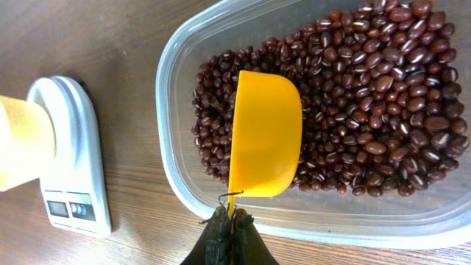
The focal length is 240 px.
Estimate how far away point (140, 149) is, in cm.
27.8
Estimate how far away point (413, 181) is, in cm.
10.6
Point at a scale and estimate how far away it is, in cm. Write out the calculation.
Position in the image: (72, 184)
Endpoints: (56, 76), (80, 232)
Apparent size = √((80 - 56)² + (232 - 76)²) = 158 px
Real size ≈ 21.8 cm
Distance from the camera = focal length × real size / apparent size = 240 × 21.8 / 158 = 33.1 cm
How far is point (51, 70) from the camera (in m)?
0.39
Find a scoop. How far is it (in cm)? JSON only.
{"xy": [267, 129], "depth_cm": 11.0}
